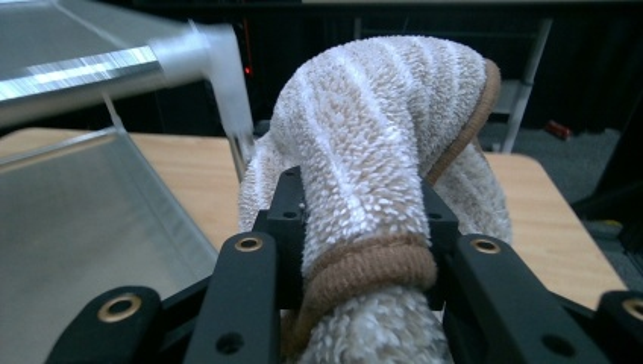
Estimate how far from the lens the spot at pixel (x=401, y=210) is.

About 2.8in from the camera.

is the spot at pixel (x=493, y=88) closer than 3in to the camera
Write 1 for yes and 0 for no.

0

How far is the spot at pixel (x=332, y=287) from me, looking through this camera?

Around 2.5in.

